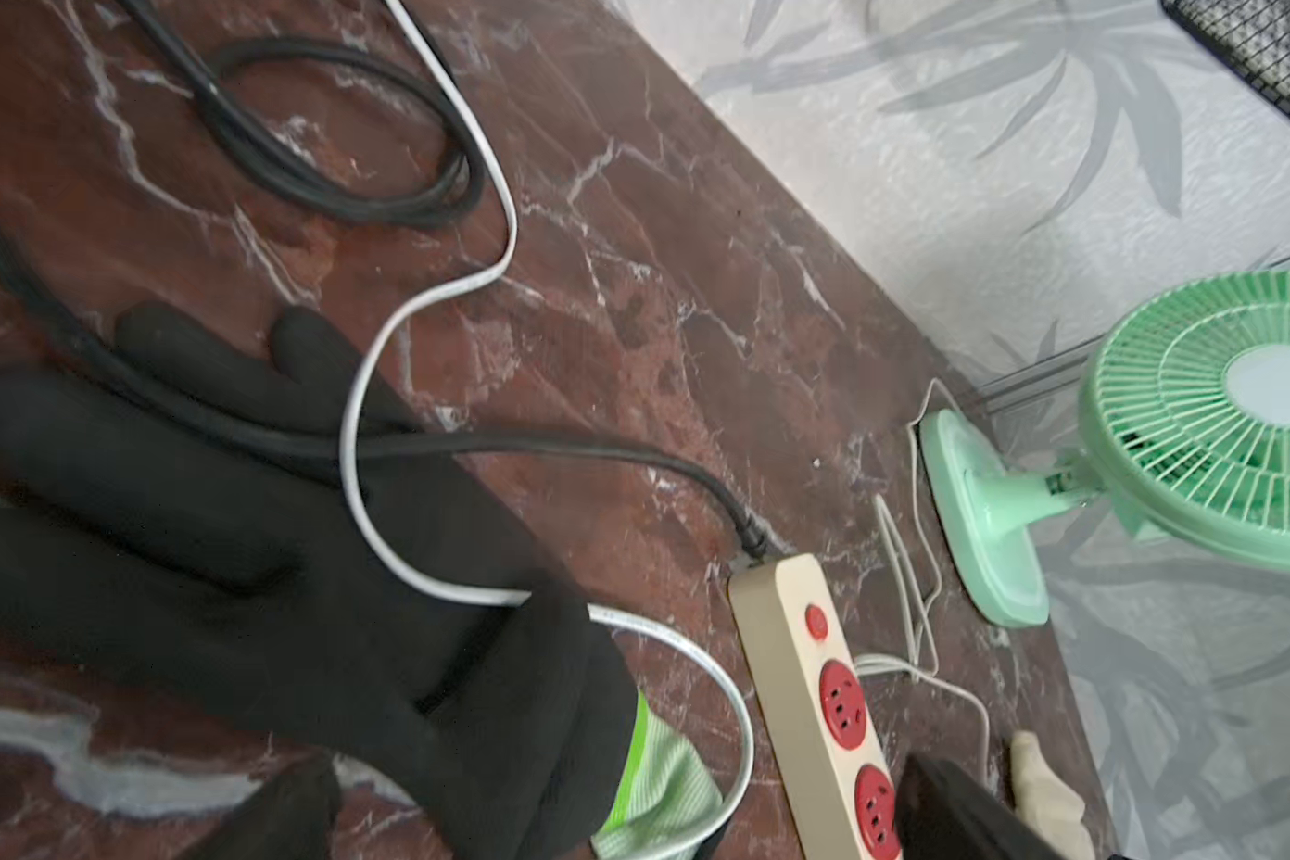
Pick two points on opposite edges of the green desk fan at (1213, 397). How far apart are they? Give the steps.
Physical size ≈ 20.3 cm
Opposite edges: (1195, 283), (1241, 560)
Size in the image = sqrt((1241 - 1195)^2 + (560 - 283)^2) = 281 px
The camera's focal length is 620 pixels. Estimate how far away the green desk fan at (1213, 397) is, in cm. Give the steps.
Depth = focal length * physical size / size in the image = 620 * 20.3 / 281 = 44.8 cm
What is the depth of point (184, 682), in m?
0.139
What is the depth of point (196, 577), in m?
0.152
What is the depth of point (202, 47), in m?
0.212
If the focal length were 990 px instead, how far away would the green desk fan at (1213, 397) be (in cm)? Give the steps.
Depth = focal length * physical size / size in the image = 990 * 20.3 / 281 = 71.5 cm
